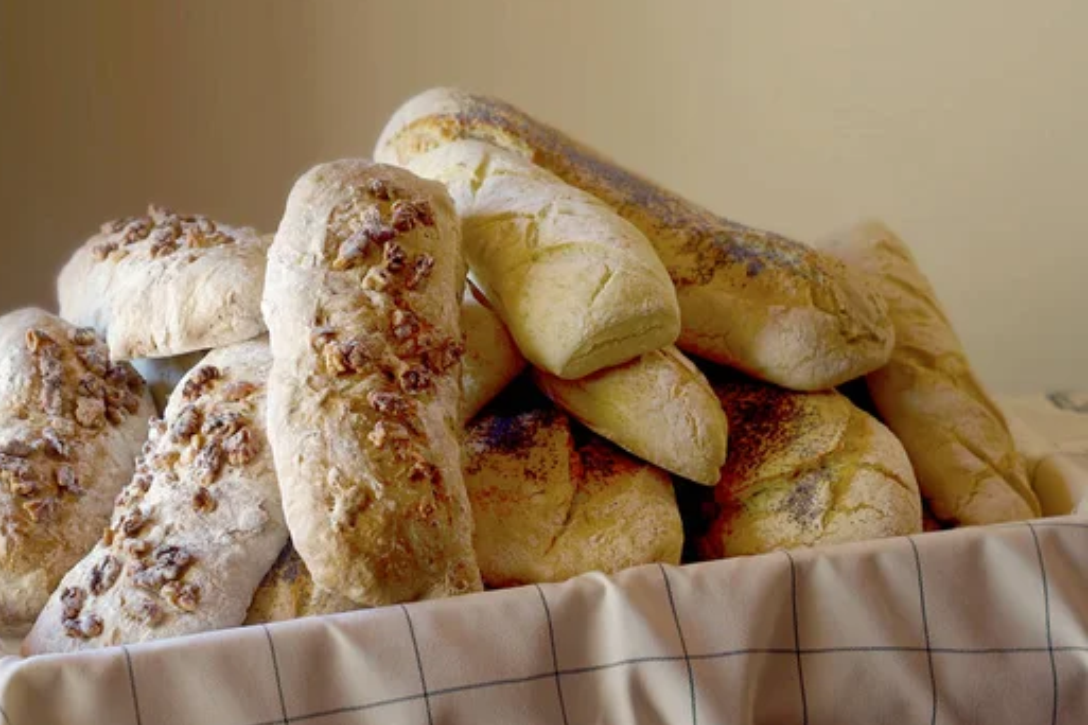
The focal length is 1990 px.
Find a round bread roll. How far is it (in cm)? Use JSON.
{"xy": [804, 473], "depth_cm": 103.2}
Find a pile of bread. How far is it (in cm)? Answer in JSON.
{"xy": [429, 395], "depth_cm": 95.3}
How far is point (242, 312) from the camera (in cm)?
102.8
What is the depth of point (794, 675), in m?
0.924
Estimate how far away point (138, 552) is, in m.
0.931
